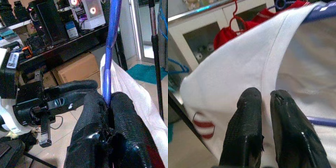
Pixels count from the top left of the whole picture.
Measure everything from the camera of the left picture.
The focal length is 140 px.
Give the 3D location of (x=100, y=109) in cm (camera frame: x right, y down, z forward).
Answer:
(0.9, 1.3, 7.3)

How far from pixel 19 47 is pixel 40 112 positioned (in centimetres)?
136.3

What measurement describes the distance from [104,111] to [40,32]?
1.394 m

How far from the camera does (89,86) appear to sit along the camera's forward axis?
0.209 meters

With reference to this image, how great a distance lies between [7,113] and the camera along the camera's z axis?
0.170 meters

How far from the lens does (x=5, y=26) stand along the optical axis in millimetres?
1328

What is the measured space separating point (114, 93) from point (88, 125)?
0.037 m

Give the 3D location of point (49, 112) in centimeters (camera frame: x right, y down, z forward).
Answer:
(-4.7, 3.9, 19.3)

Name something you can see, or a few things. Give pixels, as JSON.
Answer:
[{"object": "blue hanger", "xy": [110, 41]}]

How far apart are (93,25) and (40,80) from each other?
4.232 ft

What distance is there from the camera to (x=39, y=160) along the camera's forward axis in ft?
3.318

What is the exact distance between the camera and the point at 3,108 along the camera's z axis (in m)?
0.161

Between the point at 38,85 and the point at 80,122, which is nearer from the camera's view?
the point at 80,122

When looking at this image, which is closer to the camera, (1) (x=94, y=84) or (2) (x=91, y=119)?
(2) (x=91, y=119)

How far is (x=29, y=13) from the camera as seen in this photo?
1291mm

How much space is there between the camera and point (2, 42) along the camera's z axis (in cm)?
137.4

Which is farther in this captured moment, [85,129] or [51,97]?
[51,97]

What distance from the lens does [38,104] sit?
17.8 centimetres
